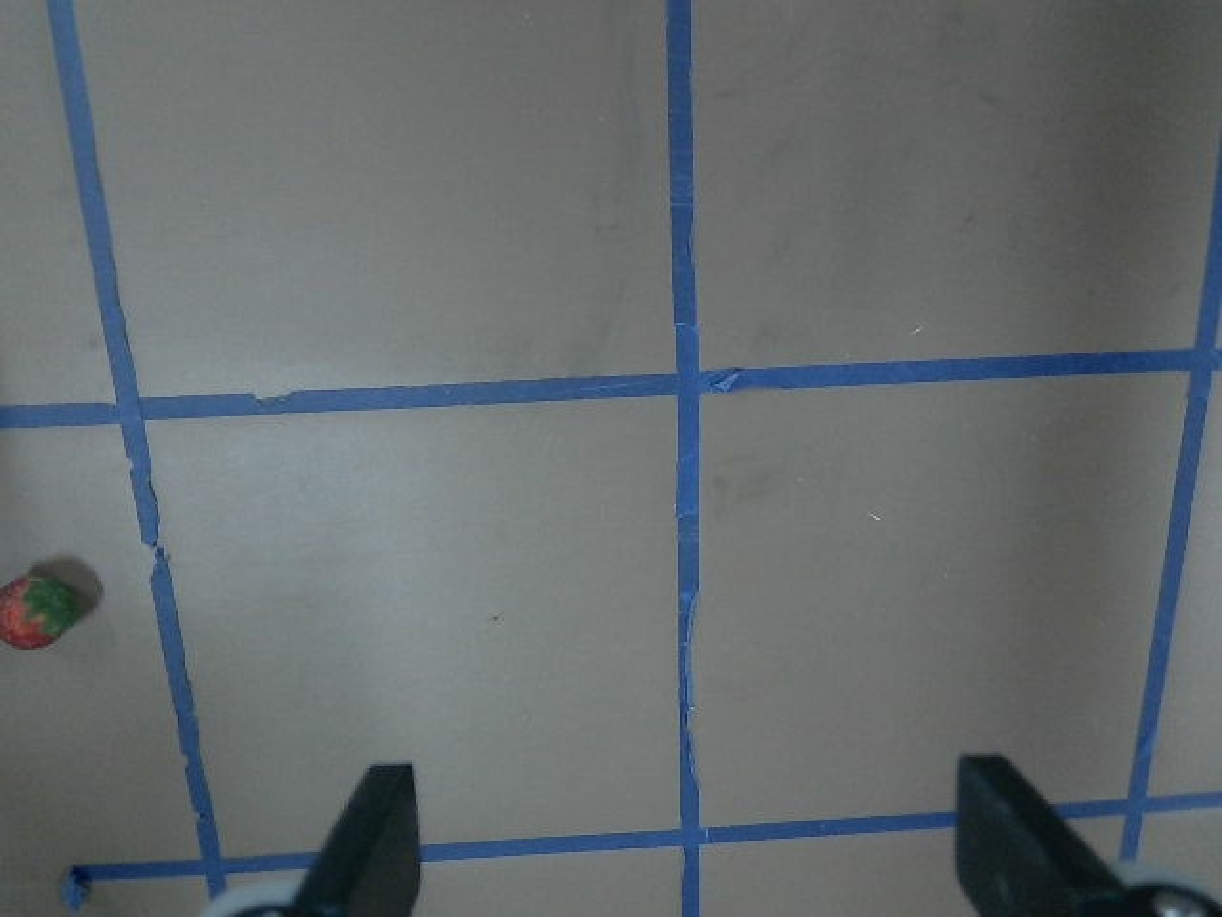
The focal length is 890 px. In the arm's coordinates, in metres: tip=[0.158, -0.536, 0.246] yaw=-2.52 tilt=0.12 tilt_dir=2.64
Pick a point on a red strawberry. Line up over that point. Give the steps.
Red strawberry: at (41, 606)
Where the gripper would land: (617, 476)
Error right in the picture ~ -0.249 m
Error up in the picture ~ -0.043 m
Picture right, in the arm's axes = (cos(yaw), sin(yaw)) = (cos(-2.52), sin(-2.52)) = (-0.813, -0.582)
Picture up, in the arm's axes = (-sin(yaw), cos(yaw)) = (0.582, -0.813)
Move = error right * picture right + error up * picture up = -0.249 * (-0.813, -0.582) + (-0.043) * (0.582, -0.813) = (0.177, 0.180) m
New position = tip + move = (0.158, -0.536) + (0.177, 0.180) = (0.335, -0.356) m
Length of the move = sqrt(0.177**2 + 0.180**2) = 0.252 m
Lined up to begin with (within 0.02 m)? 0.252 >= 0.02, so no
